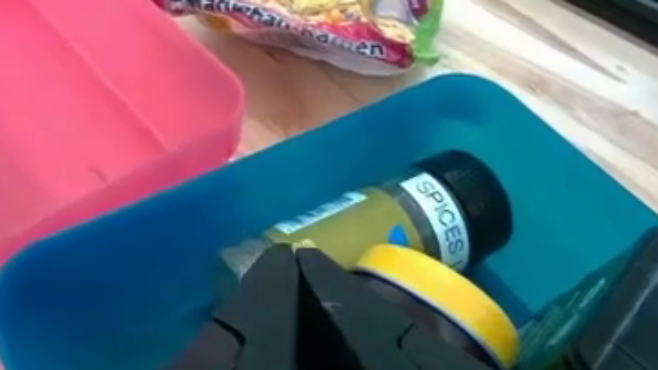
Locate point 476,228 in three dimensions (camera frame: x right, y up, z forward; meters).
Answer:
(0.051, -0.015, 0.221)

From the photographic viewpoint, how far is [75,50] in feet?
0.982

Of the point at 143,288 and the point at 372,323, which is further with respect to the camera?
the point at 143,288

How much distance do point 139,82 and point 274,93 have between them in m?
0.073

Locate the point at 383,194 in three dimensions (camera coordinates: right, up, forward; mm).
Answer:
(18, -3, 212)

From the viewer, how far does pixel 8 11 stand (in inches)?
12.35

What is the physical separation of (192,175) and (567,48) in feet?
0.863

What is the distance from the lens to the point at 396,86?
0.324m

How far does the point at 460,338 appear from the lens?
0.508 ft

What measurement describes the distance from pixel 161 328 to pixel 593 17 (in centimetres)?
33.0

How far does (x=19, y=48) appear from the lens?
0.974 feet

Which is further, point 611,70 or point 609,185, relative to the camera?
point 611,70

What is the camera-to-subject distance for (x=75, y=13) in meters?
0.283

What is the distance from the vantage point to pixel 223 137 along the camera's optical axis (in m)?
0.197

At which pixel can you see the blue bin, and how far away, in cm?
(113,277), 17.6 cm

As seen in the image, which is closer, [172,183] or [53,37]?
[172,183]

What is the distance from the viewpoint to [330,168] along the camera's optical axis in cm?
21.5

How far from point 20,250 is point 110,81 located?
150 mm
